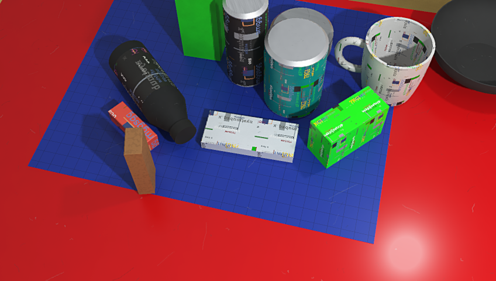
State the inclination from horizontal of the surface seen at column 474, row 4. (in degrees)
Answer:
Around 66°
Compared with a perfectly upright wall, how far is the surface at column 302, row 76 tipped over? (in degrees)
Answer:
Around 0°
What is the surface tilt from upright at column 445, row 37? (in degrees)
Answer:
Around 55°
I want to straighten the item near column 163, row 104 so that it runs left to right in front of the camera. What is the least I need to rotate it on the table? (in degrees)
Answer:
Around 56°
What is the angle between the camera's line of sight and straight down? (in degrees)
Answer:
Around 32°
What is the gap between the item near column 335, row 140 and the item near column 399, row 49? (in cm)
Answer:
Around 1.9 centimetres
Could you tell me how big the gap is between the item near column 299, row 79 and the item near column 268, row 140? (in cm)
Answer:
Around 1.3 centimetres
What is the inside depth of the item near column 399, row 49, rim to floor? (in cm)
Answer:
Around 8.2 centimetres
